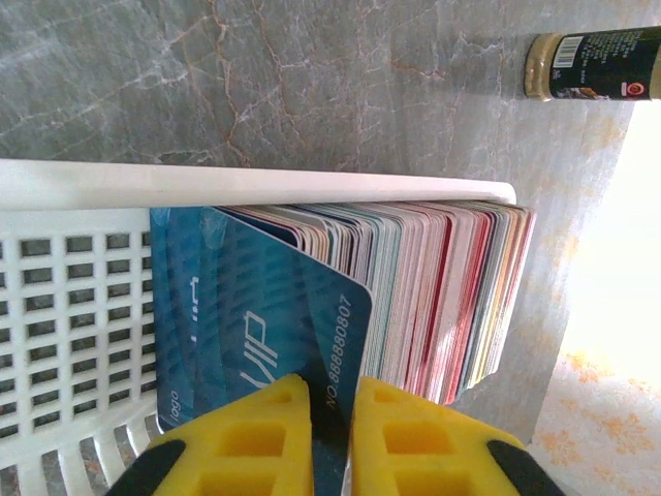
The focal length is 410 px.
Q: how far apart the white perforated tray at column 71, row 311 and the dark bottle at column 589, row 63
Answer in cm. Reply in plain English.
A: Roughly 26.6 cm in a straight line.
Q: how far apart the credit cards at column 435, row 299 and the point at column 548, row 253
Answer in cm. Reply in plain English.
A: Roughly 30.1 cm in a straight line.
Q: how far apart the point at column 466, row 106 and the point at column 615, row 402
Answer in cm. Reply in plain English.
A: Roughly 49.4 cm in a straight line.
